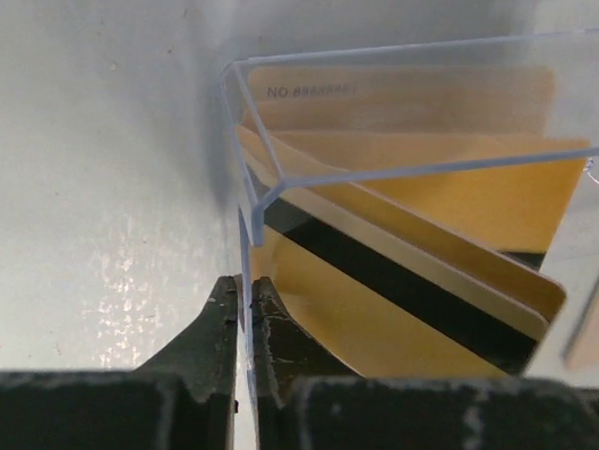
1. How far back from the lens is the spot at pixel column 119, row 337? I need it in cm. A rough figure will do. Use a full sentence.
In camera coordinates, the spot at pixel column 119, row 337 has a depth of 17cm.
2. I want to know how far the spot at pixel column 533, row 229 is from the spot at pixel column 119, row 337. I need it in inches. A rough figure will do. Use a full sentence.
The straight-line distance between the spot at pixel column 533, row 229 and the spot at pixel column 119, row 337 is 6in.
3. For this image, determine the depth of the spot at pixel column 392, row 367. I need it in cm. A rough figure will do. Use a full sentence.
The camera sees the spot at pixel column 392, row 367 at a depth of 14cm.
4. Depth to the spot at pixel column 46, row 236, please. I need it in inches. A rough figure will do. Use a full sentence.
The spot at pixel column 46, row 236 appears at a camera distance of 5in.
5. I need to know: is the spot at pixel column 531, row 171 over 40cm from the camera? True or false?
false
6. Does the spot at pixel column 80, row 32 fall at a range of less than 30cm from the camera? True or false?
true
